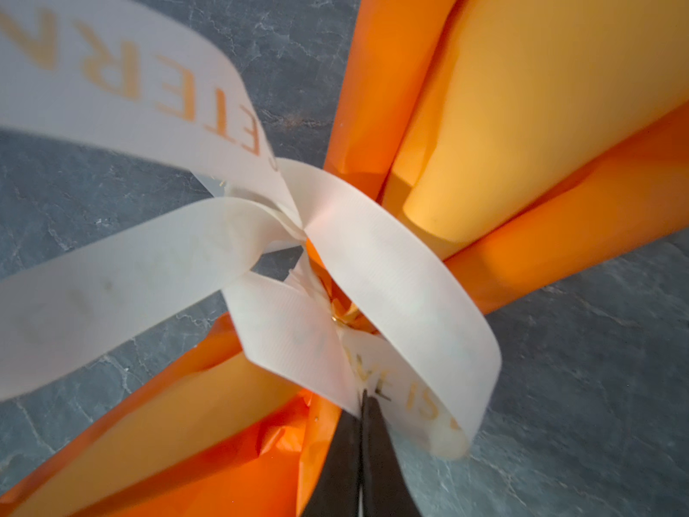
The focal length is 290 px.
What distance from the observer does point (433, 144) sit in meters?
0.09

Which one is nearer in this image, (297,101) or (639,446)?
(639,446)

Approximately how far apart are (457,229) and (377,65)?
0.183ft

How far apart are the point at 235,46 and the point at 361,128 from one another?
0.19 m

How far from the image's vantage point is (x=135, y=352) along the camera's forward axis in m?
0.21

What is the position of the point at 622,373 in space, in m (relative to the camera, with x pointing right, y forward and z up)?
(0.123, 0.123, -0.047)

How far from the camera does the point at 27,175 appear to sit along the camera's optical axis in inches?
10.88

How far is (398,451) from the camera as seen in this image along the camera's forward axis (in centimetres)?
14.8

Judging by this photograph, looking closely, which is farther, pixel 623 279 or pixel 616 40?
pixel 623 279

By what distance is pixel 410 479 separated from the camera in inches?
5.69

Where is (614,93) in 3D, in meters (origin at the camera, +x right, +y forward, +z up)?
(0.071, 0.071, 0.041)

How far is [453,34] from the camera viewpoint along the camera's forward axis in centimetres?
8.5

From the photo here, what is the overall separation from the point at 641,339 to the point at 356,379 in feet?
0.42

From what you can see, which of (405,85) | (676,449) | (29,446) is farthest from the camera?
(29,446)

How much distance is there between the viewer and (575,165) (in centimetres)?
8.4

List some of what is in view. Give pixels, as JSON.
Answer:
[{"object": "ribbon", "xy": [394, 268]}, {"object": "knot", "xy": [338, 316]}]

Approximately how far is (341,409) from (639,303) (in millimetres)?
141

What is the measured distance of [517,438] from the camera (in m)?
0.13
